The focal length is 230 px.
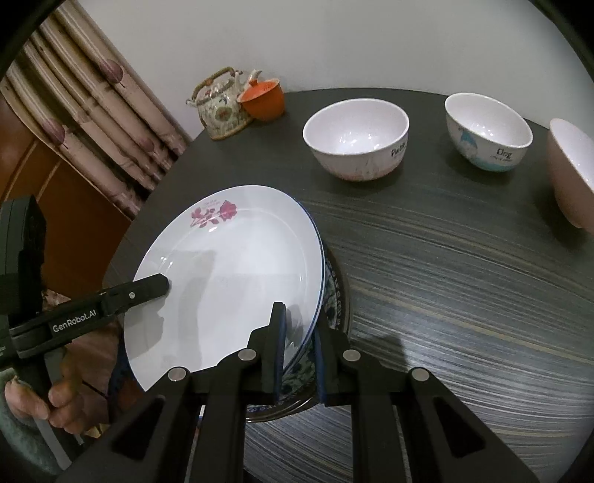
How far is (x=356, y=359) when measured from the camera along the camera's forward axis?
0.072 metres

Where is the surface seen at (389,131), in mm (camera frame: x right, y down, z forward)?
(103, -136, 218)

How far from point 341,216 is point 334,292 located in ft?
0.301

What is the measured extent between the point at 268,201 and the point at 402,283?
0.125 meters

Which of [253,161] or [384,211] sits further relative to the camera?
[253,161]

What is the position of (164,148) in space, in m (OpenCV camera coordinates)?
(-0.537, -0.417, 0.740)

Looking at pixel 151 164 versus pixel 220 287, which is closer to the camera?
pixel 220 287

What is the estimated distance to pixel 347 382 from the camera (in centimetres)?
6.6

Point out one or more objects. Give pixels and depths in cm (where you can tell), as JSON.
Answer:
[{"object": "round grey table", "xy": [464, 279], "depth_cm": 15.4}, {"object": "orange lidded cup", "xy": [264, 99], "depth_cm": 32.7}, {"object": "blue-patterned plate", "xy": [332, 297], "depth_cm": 16.1}, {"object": "curtain", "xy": [93, 100]}, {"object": "floral teapot", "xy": [221, 104], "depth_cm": 35.7}]

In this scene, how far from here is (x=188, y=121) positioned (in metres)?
0.680

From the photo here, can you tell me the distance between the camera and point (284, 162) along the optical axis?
301 mm

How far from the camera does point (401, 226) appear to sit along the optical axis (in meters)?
0.197

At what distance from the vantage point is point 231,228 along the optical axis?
0.586ft

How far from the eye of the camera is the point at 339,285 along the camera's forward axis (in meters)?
0.164

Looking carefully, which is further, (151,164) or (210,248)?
(151,164)

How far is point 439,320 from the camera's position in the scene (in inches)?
5.87

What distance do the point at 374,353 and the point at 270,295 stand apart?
0.092 metres

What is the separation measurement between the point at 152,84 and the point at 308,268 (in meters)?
0.913
